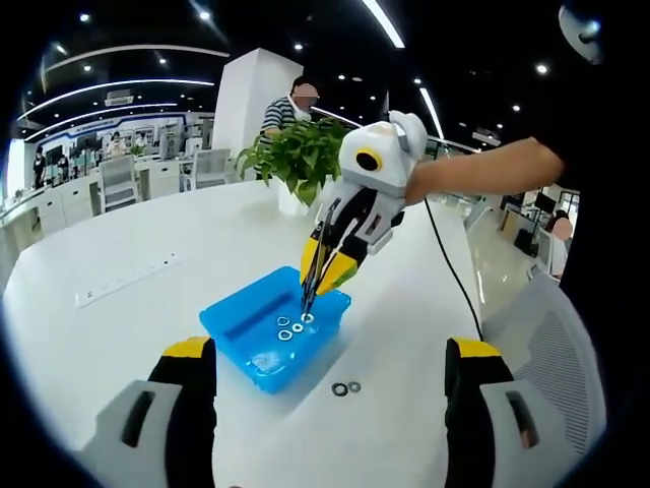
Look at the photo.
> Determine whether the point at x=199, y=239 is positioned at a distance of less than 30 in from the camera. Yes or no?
yes
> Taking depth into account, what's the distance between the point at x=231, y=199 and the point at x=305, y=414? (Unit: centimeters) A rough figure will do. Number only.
81
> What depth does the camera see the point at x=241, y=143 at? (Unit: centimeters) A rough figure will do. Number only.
271
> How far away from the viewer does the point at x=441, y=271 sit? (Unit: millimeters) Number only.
501
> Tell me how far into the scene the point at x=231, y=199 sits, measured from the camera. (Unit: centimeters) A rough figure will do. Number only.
80
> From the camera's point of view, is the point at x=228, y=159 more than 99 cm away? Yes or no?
yes
